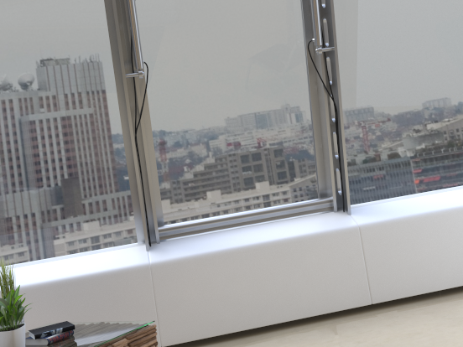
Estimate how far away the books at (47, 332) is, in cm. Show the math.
Edge pixels: (26, 341), (74, 329)
Actual size ≈ 28.2 cm
Size in the image = √((74 - 26)² + (341 - 329)²) = 49 px
Focal length ≈ 740 px
Distance from the camera = focal length · actual size / size in the image = 740 · 28.2 / 49 = 425.9 cm
